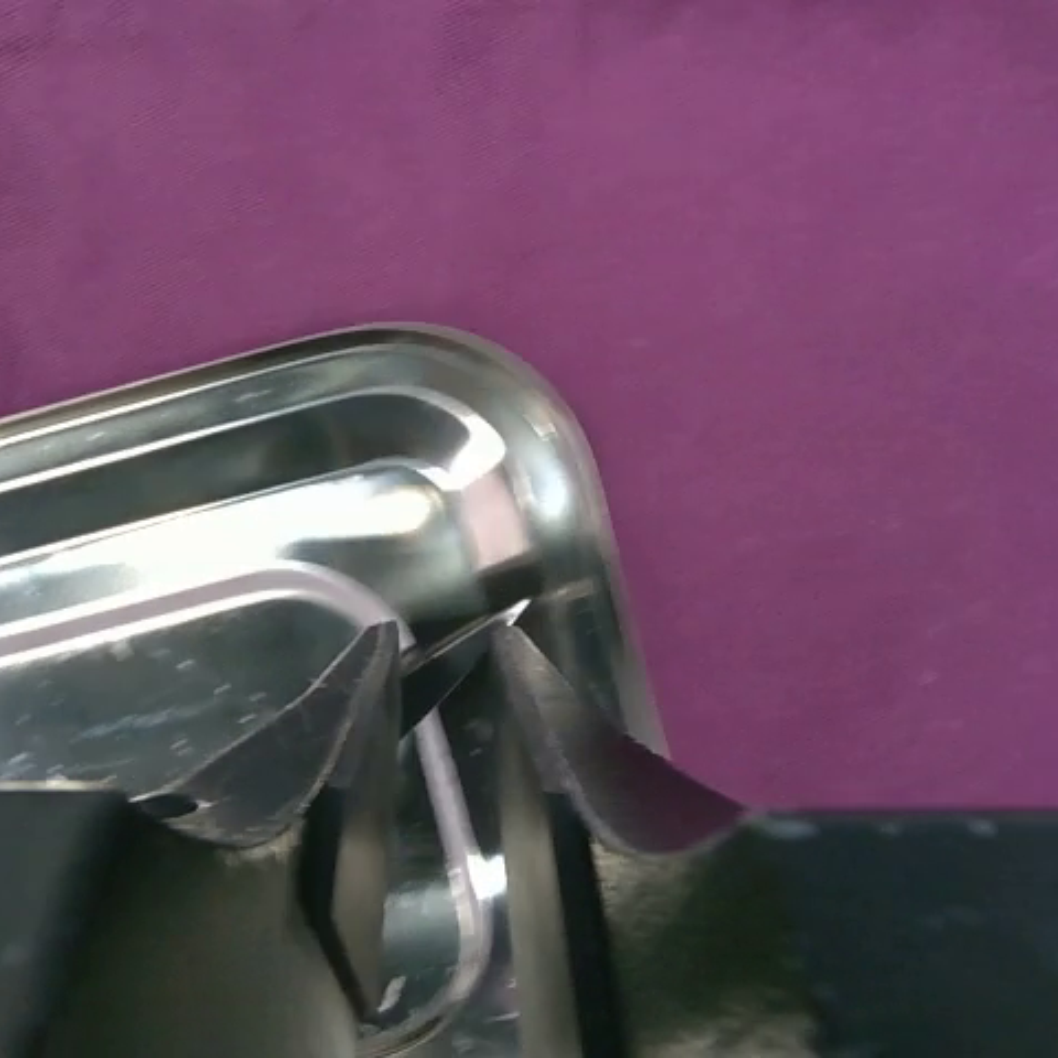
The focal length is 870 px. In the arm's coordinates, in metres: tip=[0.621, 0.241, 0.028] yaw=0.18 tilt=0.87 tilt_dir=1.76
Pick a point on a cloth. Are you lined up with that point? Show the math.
Cloth: pixel (810, 243)
Going straight down, the gripper lands at: (443, 647)
Offset right in the image ≈ 0.061 m
Offset up in the image ≈ 0.068 m
Image right, in the arm's axes = (cos(yaw), sin(yaw)) = (cos(0.18), sin(0.18)) = (0.984, 0.179)
Image up, in the arm's axes = (-sin(yaw), cos(yaw)) = (-0.179, 0.984)
Move = offset right × image right + offset up × image up = 0.061 × (0.984, 0.179) + 0.068 × (-0.179, 0.984) = (0.048, 0.078) m
Goal = tip + move = (0.621, 0.241) + (0.048, 0.078) = (0.669, 0.319) m
Distance to move = √(0.048² + 0.078²) = 0.092 m
Lined up (within 0.02 m)? 0.092 ≥ 0.02, so no
